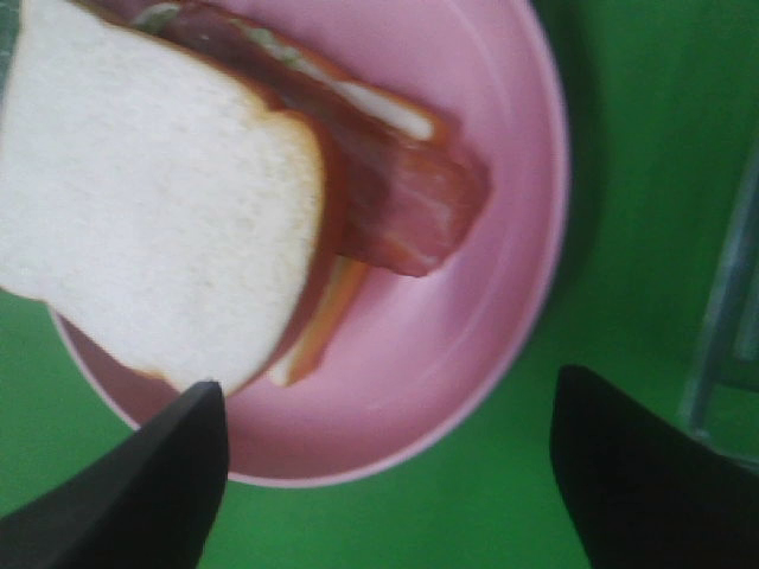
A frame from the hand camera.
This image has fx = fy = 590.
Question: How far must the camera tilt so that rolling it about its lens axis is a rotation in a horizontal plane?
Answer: 24°

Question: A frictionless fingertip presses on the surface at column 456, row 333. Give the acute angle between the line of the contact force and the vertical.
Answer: 30°

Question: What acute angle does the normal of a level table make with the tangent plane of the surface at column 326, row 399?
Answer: 71°

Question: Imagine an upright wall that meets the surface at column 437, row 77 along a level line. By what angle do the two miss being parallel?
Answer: 88°

